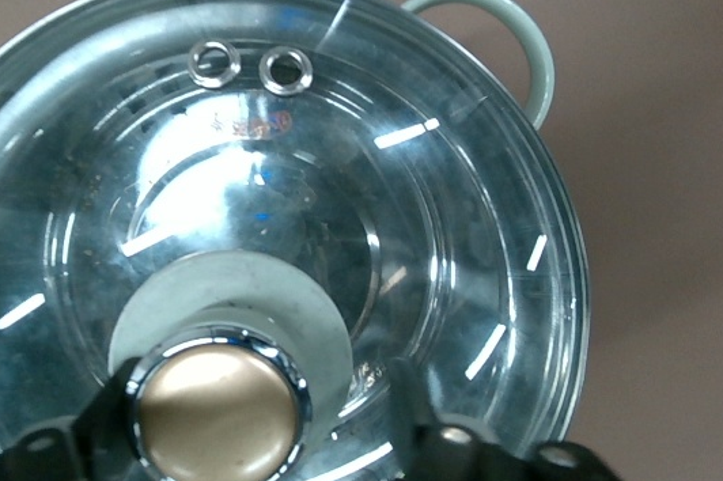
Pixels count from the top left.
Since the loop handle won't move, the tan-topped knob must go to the right in the image to meet it.
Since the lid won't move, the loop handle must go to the left in the image to meet it.
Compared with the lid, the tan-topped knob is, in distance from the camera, closer.
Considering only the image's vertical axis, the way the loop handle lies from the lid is up.
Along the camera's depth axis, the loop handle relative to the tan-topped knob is farther.
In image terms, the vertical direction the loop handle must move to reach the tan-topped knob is down.
